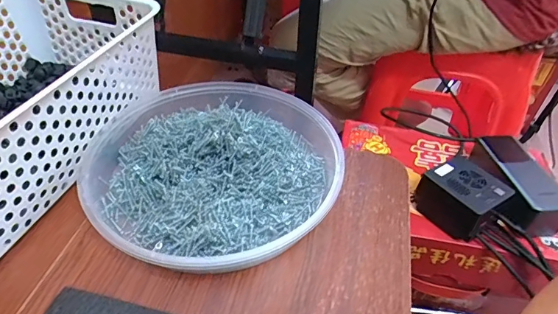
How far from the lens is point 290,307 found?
31.5cm

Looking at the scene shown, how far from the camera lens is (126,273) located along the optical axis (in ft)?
1.08

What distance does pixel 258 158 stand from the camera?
1.321ft

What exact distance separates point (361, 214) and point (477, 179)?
0.17 m

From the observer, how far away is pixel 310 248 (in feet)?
1.16

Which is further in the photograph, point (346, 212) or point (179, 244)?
point (346, 212)

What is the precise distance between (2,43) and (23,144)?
0.24 meters

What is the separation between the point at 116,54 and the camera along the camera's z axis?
1.277 feet

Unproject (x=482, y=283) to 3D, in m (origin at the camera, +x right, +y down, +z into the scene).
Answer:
(0.238, 0.148, 0.478)

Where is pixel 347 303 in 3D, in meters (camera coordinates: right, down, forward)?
(0.054, 0.114, 0.320)

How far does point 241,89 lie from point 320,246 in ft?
0.67

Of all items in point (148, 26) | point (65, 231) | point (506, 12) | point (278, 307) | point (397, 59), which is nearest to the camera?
point (278, 307)

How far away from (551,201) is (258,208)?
0.32m

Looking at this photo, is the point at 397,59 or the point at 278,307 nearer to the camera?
the point at 278,307

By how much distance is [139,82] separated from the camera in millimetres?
446

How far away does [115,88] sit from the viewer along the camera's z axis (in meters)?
0.41

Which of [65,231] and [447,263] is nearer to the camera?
[65,231]

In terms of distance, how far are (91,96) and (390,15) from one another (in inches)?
20.57

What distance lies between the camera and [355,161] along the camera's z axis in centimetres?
43.5

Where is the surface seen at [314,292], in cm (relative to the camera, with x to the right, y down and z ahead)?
(2.8, 10.8, 32.4)

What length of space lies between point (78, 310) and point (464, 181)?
15.65 inches

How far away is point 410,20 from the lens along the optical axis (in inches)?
27.42

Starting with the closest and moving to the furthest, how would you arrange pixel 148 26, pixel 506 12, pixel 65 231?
pixel 65 231 < pixel 148 26 < pixel 506 12
